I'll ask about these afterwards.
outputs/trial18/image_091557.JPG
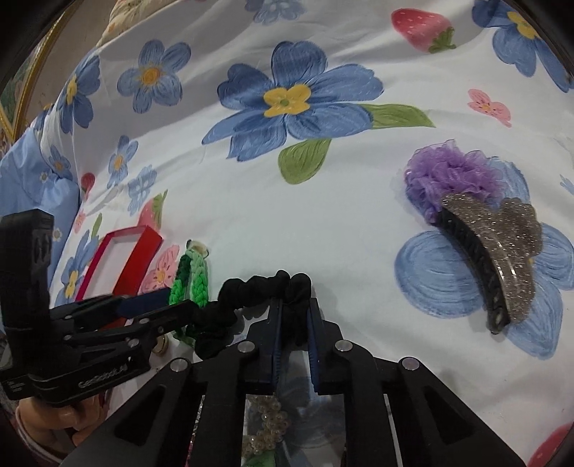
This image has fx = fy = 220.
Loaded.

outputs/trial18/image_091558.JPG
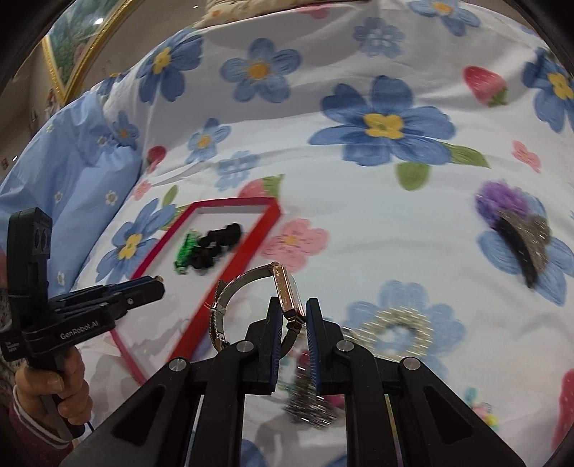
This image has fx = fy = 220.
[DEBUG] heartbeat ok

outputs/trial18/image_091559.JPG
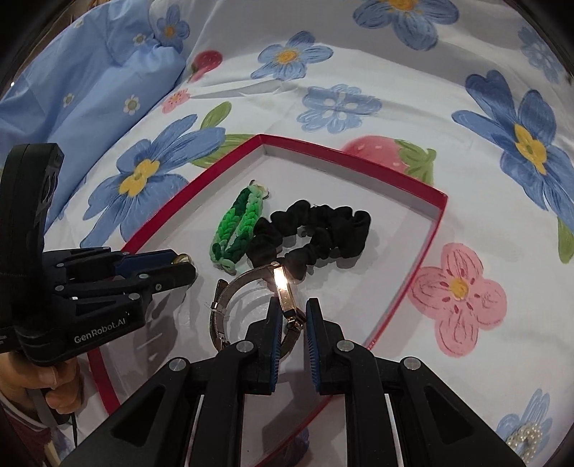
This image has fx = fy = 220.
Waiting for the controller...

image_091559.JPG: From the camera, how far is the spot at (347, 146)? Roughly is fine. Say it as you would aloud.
twenty-one centimetres
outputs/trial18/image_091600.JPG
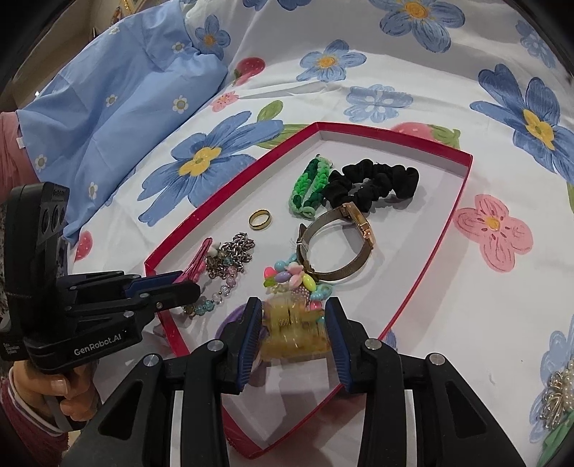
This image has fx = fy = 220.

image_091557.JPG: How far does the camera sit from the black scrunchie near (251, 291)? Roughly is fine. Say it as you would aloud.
fourteen centimetres
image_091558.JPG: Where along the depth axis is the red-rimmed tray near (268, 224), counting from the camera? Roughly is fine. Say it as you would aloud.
twenty-eight centimetres
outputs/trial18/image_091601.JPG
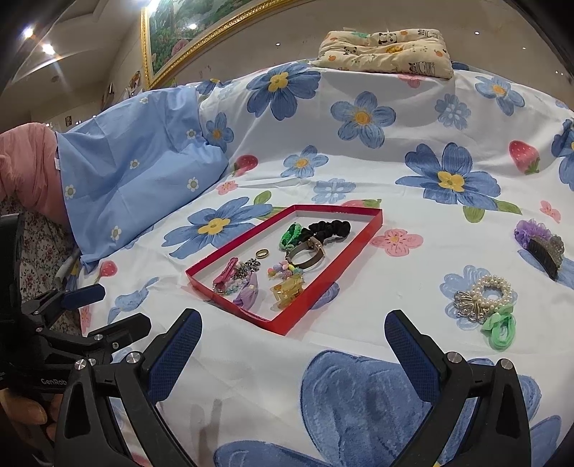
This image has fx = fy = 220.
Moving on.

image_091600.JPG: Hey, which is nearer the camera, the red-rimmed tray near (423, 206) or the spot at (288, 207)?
the red-rimmed tray near (423, 206)
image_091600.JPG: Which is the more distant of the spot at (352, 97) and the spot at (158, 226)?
the spot at (352, 97)
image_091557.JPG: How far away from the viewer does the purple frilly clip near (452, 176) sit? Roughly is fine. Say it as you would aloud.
twelve centimetres
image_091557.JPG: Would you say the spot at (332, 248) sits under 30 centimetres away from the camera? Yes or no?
yes
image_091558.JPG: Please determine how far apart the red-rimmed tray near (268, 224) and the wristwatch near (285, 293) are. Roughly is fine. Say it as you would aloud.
eighteen centimetres
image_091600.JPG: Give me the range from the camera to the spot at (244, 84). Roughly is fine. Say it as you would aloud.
forty-four centimetres
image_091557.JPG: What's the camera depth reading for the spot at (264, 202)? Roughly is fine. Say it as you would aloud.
nineteen centimetres
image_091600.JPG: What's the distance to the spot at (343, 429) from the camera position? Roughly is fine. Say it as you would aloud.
nine centimetres
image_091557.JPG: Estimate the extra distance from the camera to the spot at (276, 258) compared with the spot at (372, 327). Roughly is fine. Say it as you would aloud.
five centimetres
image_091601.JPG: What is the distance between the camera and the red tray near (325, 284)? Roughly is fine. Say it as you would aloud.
twenty-five centimetres
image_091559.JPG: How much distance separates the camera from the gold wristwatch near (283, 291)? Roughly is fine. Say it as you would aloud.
eleven centimetres
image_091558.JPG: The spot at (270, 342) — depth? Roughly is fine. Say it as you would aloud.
eight centimetres
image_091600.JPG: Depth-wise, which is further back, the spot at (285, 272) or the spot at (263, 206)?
the spot at (263, 206)
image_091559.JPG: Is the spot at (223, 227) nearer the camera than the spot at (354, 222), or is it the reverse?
the spot at (354, 222)
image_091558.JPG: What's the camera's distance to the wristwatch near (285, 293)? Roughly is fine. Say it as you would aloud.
eleven centimetres
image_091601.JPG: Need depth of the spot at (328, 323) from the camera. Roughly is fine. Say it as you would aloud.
twenty-one centimetres
